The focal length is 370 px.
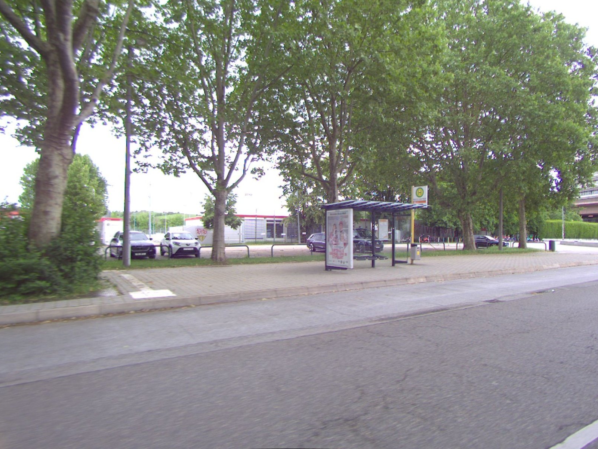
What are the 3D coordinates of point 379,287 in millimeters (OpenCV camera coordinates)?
(2309, 1726, 10585)

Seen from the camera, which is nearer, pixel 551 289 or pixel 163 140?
pixel 551 289

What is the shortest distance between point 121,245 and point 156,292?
8.73 meters

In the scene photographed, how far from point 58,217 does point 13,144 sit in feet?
45.2

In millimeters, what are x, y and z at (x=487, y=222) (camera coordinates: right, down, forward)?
(32295, -387, 63484)

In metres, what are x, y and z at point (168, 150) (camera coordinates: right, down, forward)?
(-6.83, -3.71, 19.16)

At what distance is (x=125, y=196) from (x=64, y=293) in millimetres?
8591

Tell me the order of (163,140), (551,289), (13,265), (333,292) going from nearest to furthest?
(13,265), (333,292), (551,289), (163,140)

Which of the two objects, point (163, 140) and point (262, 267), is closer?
point (262, 267)

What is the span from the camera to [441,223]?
5891 centimetres

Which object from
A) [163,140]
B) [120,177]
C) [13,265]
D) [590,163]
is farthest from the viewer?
[590,163]

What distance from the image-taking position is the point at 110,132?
23.7 meters

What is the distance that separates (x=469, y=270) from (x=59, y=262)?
44.7ft

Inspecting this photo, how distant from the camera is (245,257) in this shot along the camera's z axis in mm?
18734

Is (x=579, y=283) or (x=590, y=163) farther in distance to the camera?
(x=590, y=163)

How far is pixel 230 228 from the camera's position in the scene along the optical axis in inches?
1755

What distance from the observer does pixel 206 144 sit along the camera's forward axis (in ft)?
76.5

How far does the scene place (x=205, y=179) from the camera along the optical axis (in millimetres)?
18511

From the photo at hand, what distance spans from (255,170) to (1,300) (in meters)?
16.6

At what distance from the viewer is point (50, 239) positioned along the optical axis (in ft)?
27.7

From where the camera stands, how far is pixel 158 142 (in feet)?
65.3

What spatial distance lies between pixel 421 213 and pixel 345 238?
47.1 meters

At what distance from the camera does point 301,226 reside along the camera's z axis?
46.0 metres
